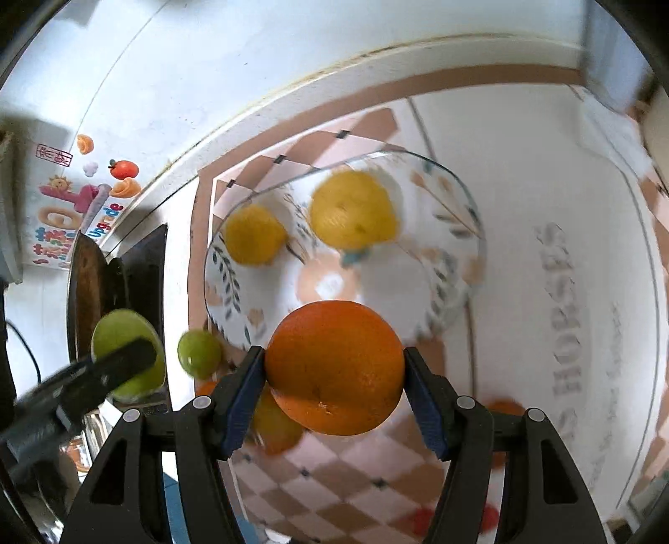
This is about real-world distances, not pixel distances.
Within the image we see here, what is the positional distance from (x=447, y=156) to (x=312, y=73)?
185 mm

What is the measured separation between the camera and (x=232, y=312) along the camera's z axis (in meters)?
0.268

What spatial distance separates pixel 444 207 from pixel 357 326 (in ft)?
0.469

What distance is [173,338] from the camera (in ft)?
1.124

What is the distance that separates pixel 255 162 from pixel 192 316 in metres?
0.228

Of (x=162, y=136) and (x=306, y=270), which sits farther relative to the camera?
(x=162, y=136)

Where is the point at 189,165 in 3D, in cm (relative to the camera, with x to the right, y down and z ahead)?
(-23.0, -19.2, 33.8)

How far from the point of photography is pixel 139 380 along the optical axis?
113 millimetres

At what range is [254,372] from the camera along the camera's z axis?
9.7 centimetres

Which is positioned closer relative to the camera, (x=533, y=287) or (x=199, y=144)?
(x=533, y=287)

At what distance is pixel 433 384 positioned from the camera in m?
0.084

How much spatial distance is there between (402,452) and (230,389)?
184mm

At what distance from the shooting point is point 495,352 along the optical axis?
0.560 ft

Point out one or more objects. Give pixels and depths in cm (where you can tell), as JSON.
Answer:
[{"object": "orange", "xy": [335, 367], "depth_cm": 9.2}, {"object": "glass plate", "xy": [468, 218]}]

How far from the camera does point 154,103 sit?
207mm

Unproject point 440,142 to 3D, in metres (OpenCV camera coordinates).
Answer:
(0.104, -0.136, 0.207)

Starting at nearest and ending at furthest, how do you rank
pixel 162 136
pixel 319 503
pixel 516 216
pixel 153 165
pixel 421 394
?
1. pixel 421 394
2. pixel 516 216
3. pixel 319 503
4. pixel 162 136
5. pixel 153 165

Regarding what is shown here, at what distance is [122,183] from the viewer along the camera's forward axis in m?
0.335
